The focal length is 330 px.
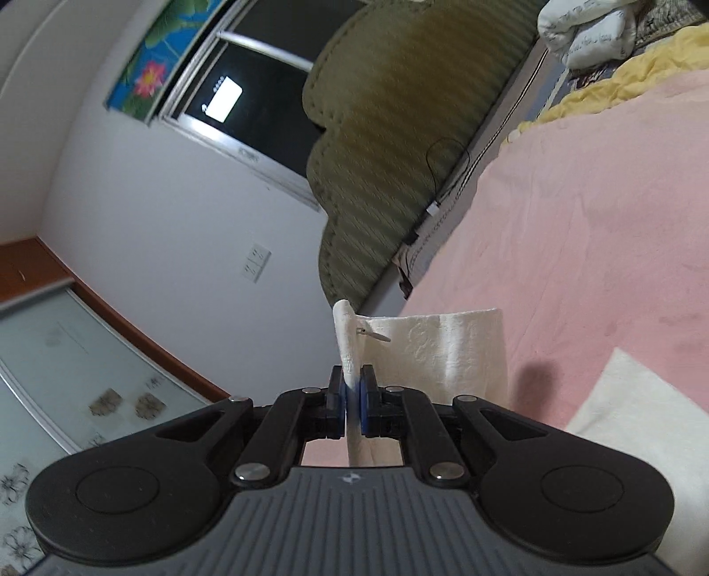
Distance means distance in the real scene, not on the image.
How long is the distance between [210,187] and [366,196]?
770 mm

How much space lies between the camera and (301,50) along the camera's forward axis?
4.357 ft

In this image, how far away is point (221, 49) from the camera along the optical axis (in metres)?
1.370

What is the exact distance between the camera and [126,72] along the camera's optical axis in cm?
139.6

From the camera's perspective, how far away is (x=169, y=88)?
144.5 centimetres

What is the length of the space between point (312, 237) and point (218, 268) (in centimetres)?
49.4

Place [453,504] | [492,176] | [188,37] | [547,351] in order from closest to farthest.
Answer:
[453,504], [547,351], [492,176], [188,37]

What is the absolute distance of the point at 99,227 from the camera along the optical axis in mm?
1572

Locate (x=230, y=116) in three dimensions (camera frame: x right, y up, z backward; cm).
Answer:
(-63.1, 95.3, -145.2)

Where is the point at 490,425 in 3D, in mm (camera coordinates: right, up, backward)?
(34, -30, -72)

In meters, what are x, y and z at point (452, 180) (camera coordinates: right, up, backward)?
(0.385, 0.462, -1.185)

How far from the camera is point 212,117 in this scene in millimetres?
1466

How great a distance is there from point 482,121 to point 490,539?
58.75 inches

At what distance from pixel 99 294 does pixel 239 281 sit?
3.577ft

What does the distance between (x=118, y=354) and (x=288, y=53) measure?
1.855m

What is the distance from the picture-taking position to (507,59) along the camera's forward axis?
3.536ft

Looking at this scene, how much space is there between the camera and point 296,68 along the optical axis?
135.8 centimetres

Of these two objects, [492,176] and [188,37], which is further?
[188,37]

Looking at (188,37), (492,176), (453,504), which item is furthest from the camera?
(188,37)

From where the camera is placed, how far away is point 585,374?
15.8cm

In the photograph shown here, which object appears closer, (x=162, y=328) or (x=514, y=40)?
(x=514, y=40)

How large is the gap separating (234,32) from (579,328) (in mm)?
2085
